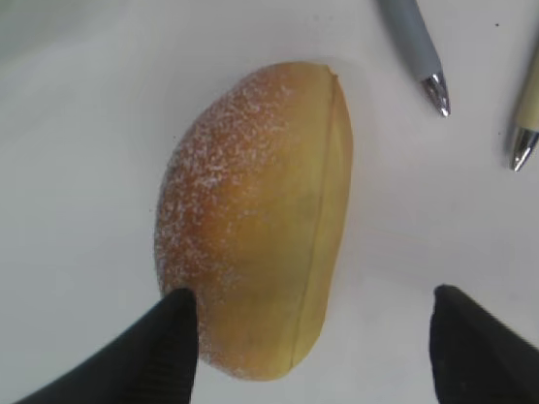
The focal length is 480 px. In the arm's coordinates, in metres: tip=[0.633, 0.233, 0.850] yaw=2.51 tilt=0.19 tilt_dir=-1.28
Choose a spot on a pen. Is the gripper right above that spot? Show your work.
Pen: at (419, 56)
Where the gripper would land: (328, 267)
Gap right in the picture ≈ 0.027 m
Gap up in the picture ≈ 0.067 m
Picture right, in the arm's axes = (cos(yaw), sin(yaw)) = (cos(2.51), sin(2.51)) = (-0.807, 0.590)
Picture up, in the arm's axes = (-sin(yaw), cos(yaw)) = (-0.590, -0.807)
Move = gap right · picture right + gap up · picture up = 0.027 · (-0.807, 0.590) + 0.067 · (-0.590, -0.807) = (-0.061, -0.038) m
Target = tip + move = (0.633, 0.233) + (-0.061, -0.038) = (0.572, 0.195) m
Length of the move = √((-0.061)² + (-0.038)²) = 0.072 m
Lined up (within 0.02 m)? 0.072 ≥ 0.02, so no
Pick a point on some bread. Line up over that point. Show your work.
Bread: at (256, 187)
Where the gripper would land: (328, 267)
Gap right in the picture ≈ -0.021 m
Gap up in the picture ≈ 0.028 m
Picture right, in the arm's axes = (cos(yaw), sin(yaw)) = (cos(2.51), sin(2.51)) = (-0.807, 0.590)
Picture up, in the arm's axes = (-sin(yaw), cos(yaw)) = (-0.590, -0.807)
Move = gap right · picture right + gap up · picture up = -0.021 · (-0.807, 0.590) + 0.028 · (-0.590, -0.807) = (0.000, -0.035) m
Target = tip + move = (0.633, 0.233) + (0.000, -0.035) = (0.633, 0.198) m
Length of the move = √(0.000² + (-0.035)²) = 0.035 m
Already lined up (within 0.02 m)? 0.035 ≥ 0.02, so no
